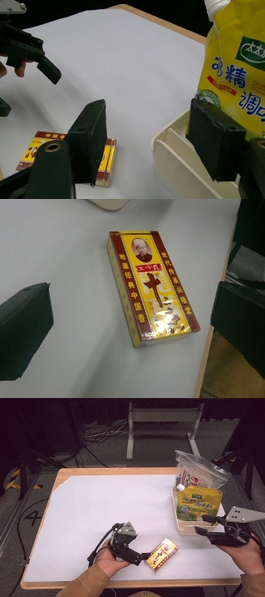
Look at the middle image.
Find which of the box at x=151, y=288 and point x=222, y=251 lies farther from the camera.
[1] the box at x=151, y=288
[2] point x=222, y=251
2
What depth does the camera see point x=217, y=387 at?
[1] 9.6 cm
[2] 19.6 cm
2
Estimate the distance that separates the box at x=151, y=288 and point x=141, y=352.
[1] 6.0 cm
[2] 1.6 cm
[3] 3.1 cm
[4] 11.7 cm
1
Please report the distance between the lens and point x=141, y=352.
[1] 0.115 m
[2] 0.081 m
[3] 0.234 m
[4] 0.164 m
4
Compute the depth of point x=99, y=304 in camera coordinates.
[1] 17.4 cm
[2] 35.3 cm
1
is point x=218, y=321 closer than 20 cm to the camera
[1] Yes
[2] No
1
